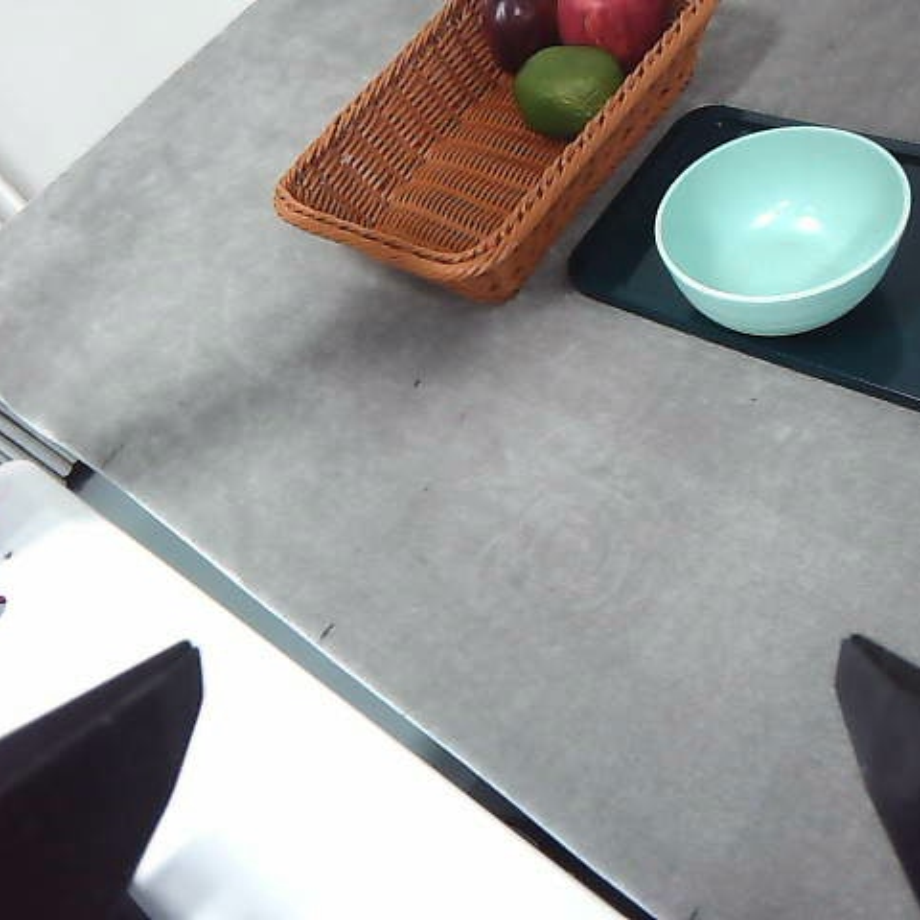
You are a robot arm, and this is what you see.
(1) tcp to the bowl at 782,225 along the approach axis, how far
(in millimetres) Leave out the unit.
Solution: 390
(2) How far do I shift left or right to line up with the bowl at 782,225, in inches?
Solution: right 5.7
